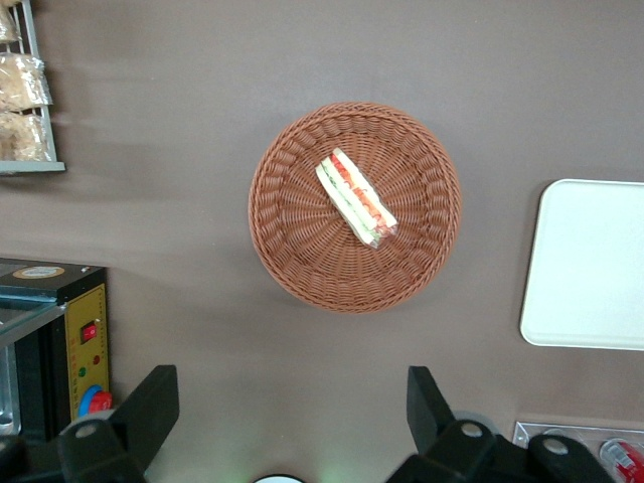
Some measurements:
Would you say the basket lies more than 0.27 m from where the camera is? True or false? If it isn't there, say "unknown".
true

